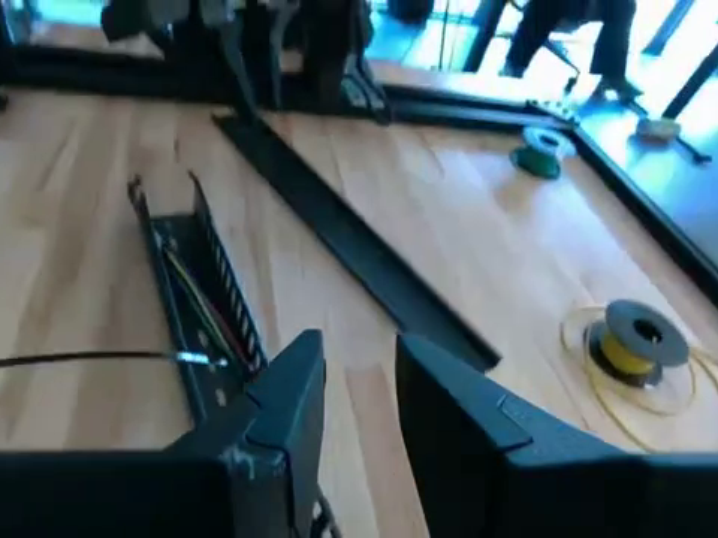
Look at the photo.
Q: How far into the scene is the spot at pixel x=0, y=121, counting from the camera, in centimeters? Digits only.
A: 45.9
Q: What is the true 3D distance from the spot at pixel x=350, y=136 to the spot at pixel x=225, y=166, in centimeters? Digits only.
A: 17.2
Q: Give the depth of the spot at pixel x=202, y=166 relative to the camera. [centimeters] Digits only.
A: 48.2
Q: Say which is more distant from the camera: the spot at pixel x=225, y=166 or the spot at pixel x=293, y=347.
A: spot at pixel x=225, y=166
